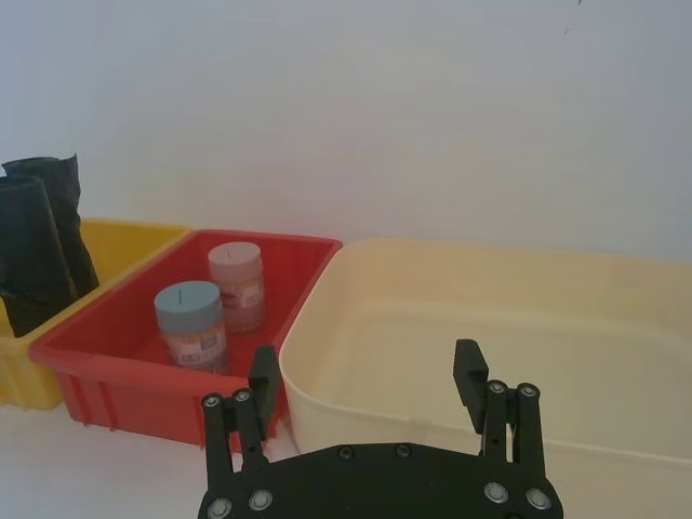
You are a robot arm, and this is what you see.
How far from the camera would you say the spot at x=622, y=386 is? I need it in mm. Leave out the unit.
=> 359
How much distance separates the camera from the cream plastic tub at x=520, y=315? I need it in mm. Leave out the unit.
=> 448
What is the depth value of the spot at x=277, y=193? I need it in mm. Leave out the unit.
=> 536
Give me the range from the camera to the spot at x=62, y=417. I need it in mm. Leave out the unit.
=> 330
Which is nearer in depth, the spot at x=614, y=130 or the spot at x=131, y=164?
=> spot at x=614, y=130
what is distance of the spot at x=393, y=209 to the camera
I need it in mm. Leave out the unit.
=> 512
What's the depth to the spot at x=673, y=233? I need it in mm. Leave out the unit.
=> 455
